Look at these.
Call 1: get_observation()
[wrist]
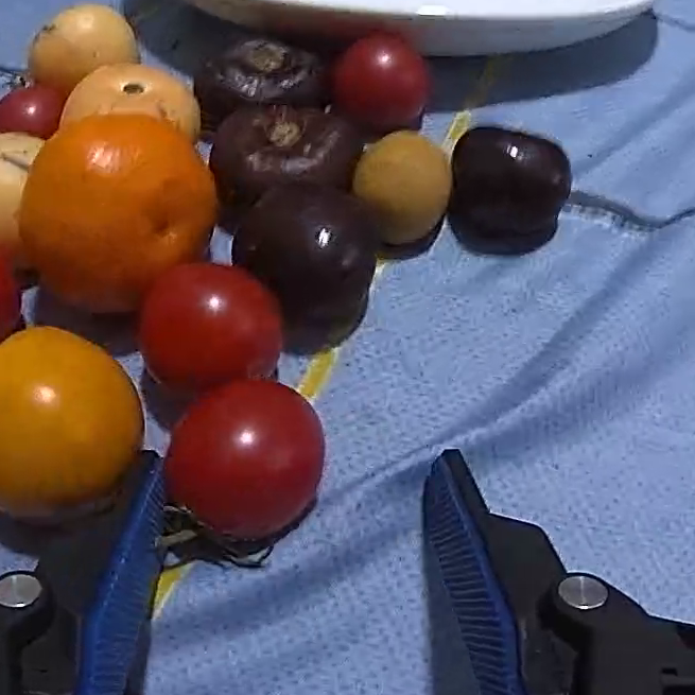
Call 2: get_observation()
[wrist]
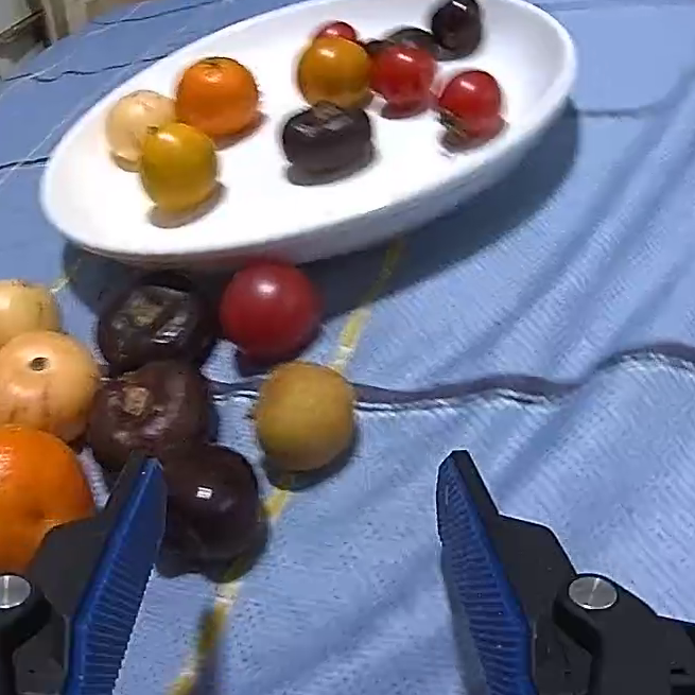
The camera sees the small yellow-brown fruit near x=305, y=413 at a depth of 16 centimeters.
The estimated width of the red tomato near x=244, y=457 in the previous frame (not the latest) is 3 centimeters.
